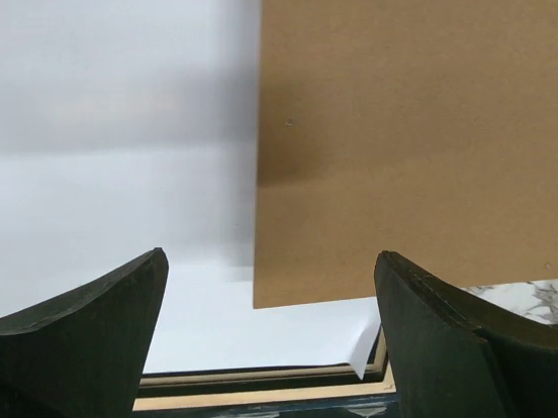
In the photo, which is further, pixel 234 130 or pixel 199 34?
pixel 234 130

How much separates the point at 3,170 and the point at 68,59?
7.4 centimetres

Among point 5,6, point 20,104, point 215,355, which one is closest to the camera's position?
point 5,6

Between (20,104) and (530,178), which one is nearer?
(20,104)

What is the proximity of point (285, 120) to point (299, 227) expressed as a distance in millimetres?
62

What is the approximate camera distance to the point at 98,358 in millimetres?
97

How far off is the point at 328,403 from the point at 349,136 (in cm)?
25.8

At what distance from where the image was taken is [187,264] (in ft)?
0.825

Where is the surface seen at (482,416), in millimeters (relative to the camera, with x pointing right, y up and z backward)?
(37, -37, -69)

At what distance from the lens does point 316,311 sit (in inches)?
11.10

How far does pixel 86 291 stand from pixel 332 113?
0.433 feet

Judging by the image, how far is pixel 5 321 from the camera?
8.5 centimetres

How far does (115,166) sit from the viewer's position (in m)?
0.212

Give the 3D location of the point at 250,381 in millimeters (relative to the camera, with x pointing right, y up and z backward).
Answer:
(-22, -134, -307)

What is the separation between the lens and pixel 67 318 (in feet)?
0.278

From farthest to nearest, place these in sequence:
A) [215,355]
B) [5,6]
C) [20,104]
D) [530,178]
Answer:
[215,355] > [530,178] > [20,104] > [5,6]

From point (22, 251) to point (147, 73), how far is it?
138 mm

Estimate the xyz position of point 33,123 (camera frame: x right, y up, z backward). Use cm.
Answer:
(-12.1, 4.2, -19.7)

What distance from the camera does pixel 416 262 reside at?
0.242 metres

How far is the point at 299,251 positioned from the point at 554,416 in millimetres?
178

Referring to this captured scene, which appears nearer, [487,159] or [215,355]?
[487,159]

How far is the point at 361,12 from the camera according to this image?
167 mm

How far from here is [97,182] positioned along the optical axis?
0.216 m
